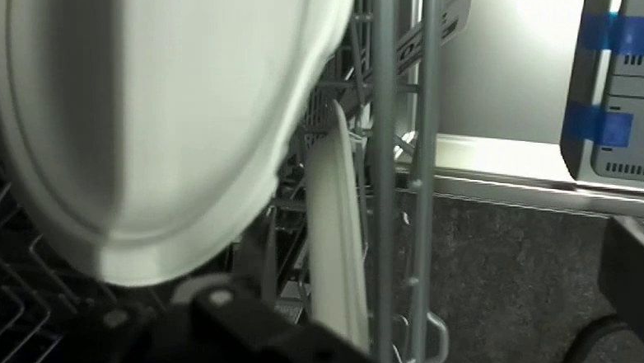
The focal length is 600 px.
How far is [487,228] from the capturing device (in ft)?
3.142

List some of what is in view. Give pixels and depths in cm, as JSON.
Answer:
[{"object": "dishwasher rack", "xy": [385, 112], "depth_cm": 14.3}, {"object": "lowered door", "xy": [511, 95], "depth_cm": 68.0}, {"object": "floor", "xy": [496, 260], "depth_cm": 97.7}, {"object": "large white plate", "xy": [199, 29], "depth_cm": 18.2}]

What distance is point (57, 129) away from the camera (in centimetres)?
22.2

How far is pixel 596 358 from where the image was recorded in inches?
39.76

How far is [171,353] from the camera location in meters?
0.111

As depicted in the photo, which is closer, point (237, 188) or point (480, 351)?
point (237, 188)

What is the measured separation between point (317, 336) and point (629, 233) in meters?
0.091

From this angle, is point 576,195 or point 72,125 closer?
point 72,125

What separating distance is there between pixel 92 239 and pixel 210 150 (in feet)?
0.164

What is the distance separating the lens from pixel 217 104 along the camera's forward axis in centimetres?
17.6

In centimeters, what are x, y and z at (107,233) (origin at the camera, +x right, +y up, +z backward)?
(-6.8, -1.7, -19.2)

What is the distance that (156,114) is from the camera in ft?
0.643

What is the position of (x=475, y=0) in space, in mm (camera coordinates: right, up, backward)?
(165, 195, -648)

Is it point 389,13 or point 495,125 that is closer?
point 389,13

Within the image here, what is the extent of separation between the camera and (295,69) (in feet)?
0.501

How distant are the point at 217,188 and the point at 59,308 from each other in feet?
1.142

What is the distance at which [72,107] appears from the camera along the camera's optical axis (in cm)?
22.1

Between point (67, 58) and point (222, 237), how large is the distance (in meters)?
0.111
